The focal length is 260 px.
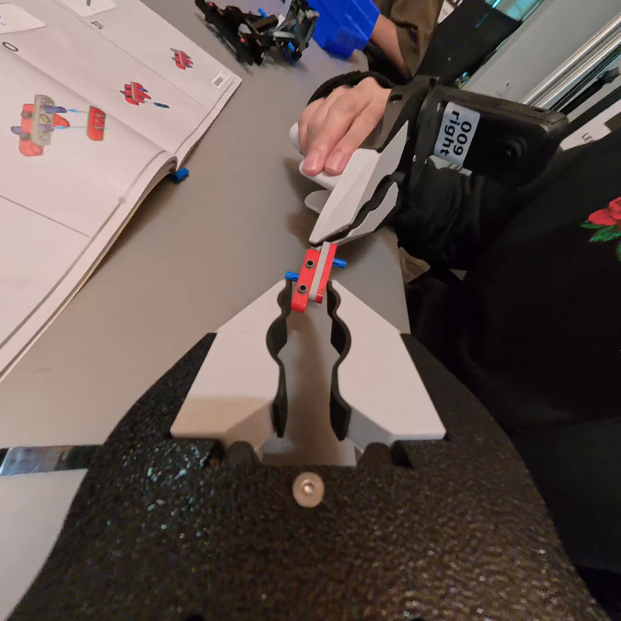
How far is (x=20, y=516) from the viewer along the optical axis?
0.282ft

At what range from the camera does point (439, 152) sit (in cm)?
22.5

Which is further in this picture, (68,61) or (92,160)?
(68,61)

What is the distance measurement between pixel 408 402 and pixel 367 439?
0.015 meters

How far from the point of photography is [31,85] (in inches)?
4.91

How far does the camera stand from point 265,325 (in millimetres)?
99

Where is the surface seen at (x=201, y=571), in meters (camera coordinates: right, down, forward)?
(-0.017, 0.040, 0.040)

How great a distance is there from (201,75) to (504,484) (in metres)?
0.360

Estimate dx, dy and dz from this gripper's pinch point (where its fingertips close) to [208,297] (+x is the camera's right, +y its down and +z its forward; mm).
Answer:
(-62, 7, 5)

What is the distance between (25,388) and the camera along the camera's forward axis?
9.9 cm

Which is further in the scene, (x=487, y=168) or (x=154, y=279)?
(x=487, y=168)

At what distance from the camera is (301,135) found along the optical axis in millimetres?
214

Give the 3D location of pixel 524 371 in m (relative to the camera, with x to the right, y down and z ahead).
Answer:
(0.195, 0.056, 0.237)

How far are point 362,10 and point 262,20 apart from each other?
1.776ft

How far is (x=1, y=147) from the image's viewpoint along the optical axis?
0.116 meters

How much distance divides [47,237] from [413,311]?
14.52 inches

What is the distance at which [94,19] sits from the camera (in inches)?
8.01

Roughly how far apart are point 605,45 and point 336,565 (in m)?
4.380

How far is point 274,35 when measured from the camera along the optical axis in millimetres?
345

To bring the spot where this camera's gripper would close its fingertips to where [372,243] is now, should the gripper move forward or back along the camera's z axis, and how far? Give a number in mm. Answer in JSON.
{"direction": "forward", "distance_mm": 154}

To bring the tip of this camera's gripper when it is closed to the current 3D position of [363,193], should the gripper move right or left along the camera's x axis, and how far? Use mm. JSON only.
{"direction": "right", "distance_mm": 32}

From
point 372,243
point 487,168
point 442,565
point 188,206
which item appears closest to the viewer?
point 442,565

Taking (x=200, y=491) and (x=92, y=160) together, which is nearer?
(x=200, y=491)

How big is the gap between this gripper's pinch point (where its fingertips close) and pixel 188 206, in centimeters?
10.4

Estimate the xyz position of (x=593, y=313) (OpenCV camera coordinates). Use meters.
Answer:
(0.234, 0.003, 0.216)

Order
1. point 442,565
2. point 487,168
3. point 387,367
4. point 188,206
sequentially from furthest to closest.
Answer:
point 487,168, point 188,206, point 387,367, point 442,565

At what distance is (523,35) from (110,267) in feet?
14.828
